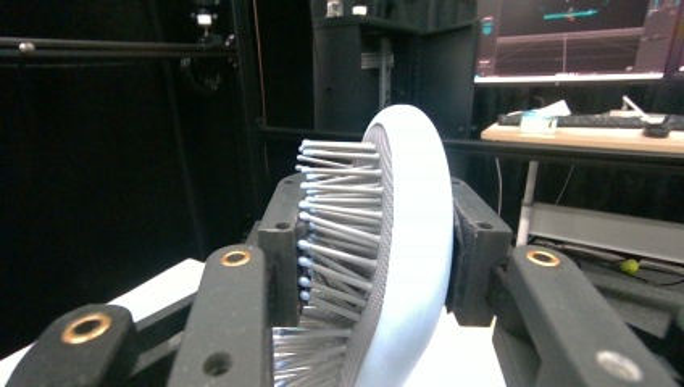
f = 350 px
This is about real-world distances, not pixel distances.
Operator: Straight-line distance, the spot at pixel (150, 270) to the spot at pixel (497, 307)?
Robot: Around 136.1 cm, point to point.
Operator: Work out which of the spot at pixel (470, 63) and the spot at pixel (497, 307) is closer to the camera.
Robot: The spot at pixel (497, 307) is closer.
Operator: How far does the spot at pixel (225, 213) sit from the spot at pixel (118, 42)?
Robot: approx 71.8 cm
Operator: In this picture, how far from the camera is the spot at pixel (150, 270)?
Robot: Approximately 121.9 cm.
Operator: Determine whether the spot at pixel (225, 213) or the spot at pixel (118, 42) is closer to the camera.
Robot: The nearer one is the spot at pixel (118, 42).
Operator: Camera distance of the spot at pixel (76, 29)?
Robot: About 92.4 cm from the camera.
Operator: What depth does the camera see the spot at pixel (128, 74) at?
Robot: 104.5 cm.
